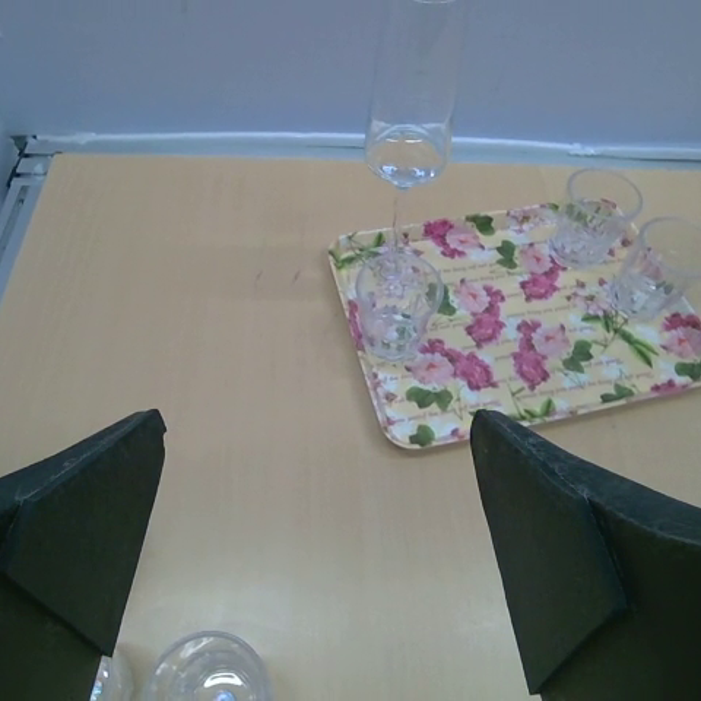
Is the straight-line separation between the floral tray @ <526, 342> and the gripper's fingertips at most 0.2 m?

nope

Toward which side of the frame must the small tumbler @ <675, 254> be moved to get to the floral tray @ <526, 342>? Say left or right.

left

